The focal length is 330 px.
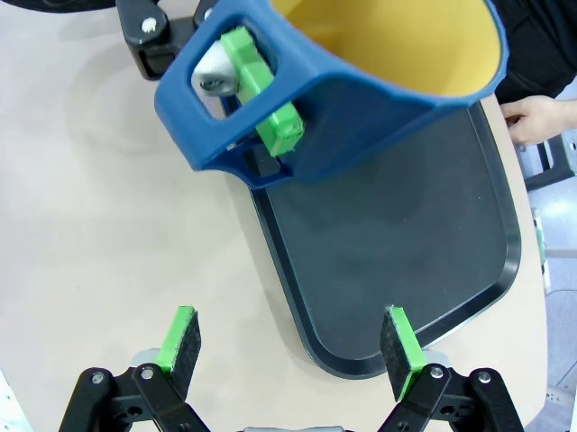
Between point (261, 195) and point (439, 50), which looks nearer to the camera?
point (439, 50)

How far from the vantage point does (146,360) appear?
0.310 ft

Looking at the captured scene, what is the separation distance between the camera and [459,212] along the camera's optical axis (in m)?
0.292

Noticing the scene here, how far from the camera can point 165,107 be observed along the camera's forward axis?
7.6 cm

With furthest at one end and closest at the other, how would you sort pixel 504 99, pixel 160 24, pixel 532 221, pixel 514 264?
pixel 504 99, pixel 532 221, pixel 514 264, pixel 160 24

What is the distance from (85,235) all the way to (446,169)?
33.0 cm

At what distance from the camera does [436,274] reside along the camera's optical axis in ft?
0.925

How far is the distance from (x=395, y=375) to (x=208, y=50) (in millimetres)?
124

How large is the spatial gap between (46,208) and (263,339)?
0.689 feet

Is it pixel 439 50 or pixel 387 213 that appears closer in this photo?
pixel 439 50

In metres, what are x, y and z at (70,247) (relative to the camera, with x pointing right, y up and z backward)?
(-0.174, -0.019, -0.218)

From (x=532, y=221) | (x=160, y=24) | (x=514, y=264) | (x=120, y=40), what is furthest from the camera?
(x=532, y=221)

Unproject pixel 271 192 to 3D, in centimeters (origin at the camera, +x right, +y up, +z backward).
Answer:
(-1.4, 2.5, -25.2)

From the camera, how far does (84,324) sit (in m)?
0.216

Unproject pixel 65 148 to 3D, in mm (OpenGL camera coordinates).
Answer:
(-186, 63, -220)

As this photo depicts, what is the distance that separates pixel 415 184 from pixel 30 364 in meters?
0.388

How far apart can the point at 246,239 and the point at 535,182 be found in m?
1.543

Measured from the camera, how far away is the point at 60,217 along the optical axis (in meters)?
0.217

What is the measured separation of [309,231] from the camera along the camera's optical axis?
10.13 inches

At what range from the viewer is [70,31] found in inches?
8.73

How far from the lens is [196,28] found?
0.081m

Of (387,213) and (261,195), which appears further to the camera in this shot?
(387,213)

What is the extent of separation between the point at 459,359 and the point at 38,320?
1.324 feet
